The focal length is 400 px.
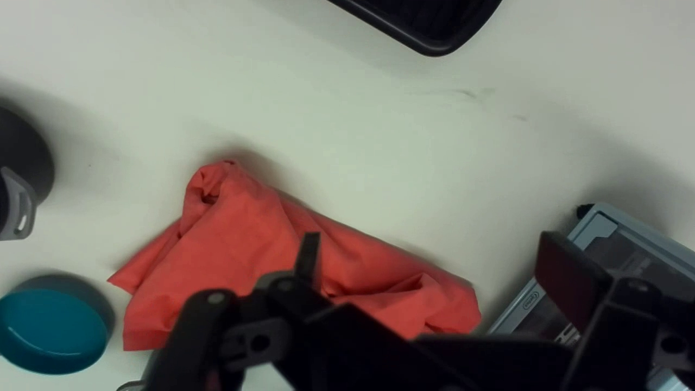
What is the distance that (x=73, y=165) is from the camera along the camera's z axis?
1.240 feet

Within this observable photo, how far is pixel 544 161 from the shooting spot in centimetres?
44.9

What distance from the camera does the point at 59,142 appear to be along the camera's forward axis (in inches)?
14.48

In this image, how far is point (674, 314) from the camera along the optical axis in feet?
0.363

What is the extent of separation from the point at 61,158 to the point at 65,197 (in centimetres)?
4.0

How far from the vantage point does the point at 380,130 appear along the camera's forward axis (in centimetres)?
40.7

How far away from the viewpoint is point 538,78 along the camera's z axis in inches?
16.12

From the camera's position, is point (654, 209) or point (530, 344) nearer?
point (530, 344)

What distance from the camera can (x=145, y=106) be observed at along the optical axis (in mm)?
366

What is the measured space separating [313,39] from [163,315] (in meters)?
0.325

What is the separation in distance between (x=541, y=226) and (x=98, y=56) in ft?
1.623

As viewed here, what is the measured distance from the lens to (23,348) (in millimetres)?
435

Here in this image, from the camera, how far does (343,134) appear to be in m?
0.404

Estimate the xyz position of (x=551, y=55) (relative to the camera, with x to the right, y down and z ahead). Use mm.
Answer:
(204, -144, 402)

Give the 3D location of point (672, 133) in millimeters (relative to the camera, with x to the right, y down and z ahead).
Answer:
(370, -74, 457)

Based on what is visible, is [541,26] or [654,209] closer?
[541,26]

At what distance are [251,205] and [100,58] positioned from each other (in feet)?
0.587

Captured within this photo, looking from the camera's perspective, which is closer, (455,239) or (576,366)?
(576,366)

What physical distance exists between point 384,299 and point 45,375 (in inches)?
16.03

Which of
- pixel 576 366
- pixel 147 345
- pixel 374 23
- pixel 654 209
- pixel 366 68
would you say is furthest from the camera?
pixel 654 209

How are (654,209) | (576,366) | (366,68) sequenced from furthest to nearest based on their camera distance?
1. (654,209)
2. (366,68)
3. (576,366)

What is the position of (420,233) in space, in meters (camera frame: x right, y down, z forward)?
(0.083, 0.042, 0.464)

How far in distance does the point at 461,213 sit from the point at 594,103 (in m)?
0.183
